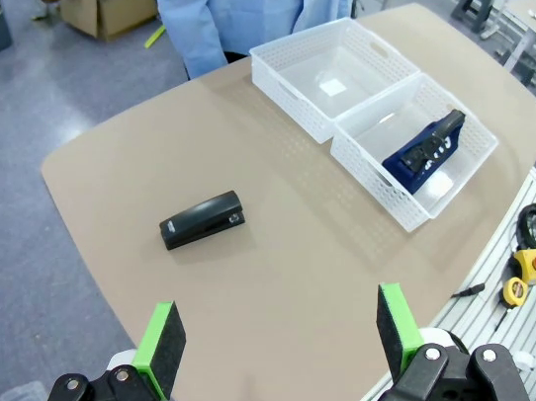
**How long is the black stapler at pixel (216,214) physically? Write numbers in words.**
five inches

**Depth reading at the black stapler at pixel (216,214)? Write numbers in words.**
nineteen inches

